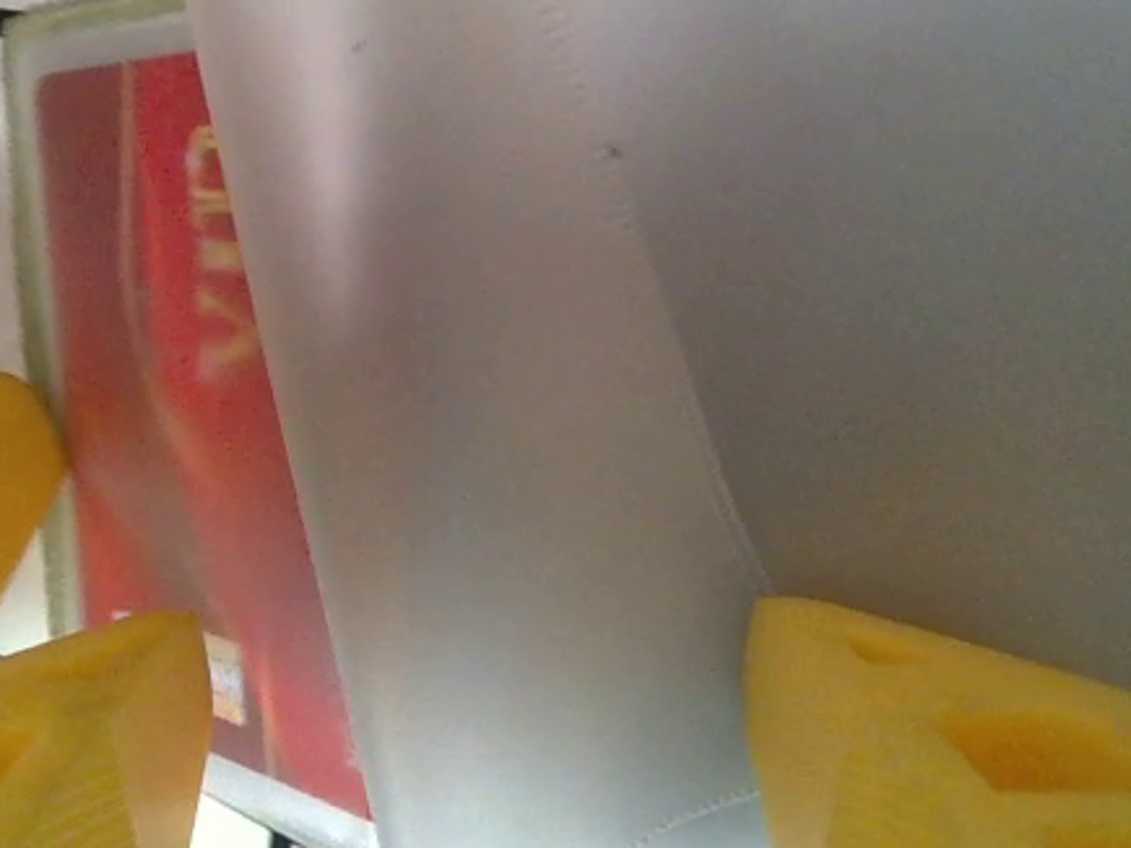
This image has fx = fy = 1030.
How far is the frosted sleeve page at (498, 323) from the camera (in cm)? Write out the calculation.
True size ~ 4.4 cm
Edges: (275, 376), (662, 286)
Size in the image = sqrt((662 - 275)**2 + (376 - 286)**2) = 397 px
Depth = focal length * true size / size in the image = 1030 * 4.4 / 397 = 11.4 cm
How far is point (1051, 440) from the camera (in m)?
0.09
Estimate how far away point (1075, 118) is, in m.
0.09
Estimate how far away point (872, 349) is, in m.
0.09
